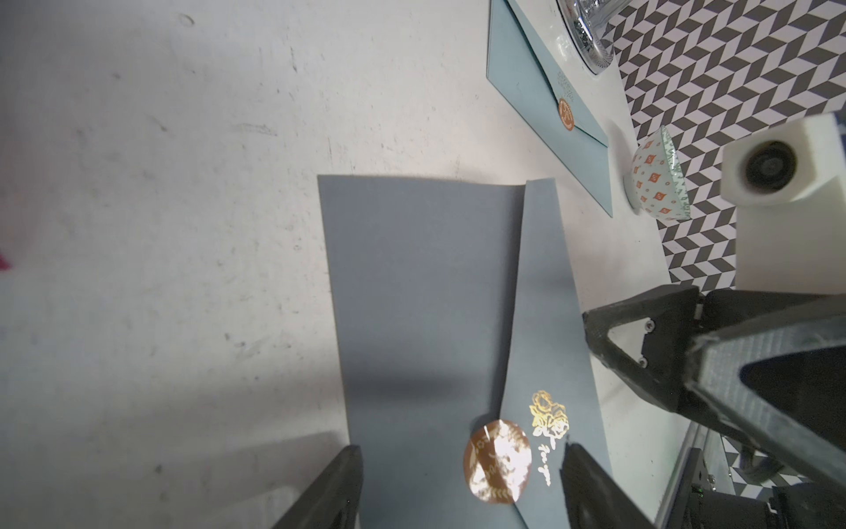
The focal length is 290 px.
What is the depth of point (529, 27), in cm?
27.3
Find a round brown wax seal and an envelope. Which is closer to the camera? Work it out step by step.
Round brown wax seal: pixel (498, 454), depth ≈ 12.7 cm
Envelope: pixel (527, 76), depth ≈ 25.4 cm
Depths: 12.7 < 25.4
Closer to the camera: round brown wax seal
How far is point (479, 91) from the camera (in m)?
0.201
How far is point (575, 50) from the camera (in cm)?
37.1
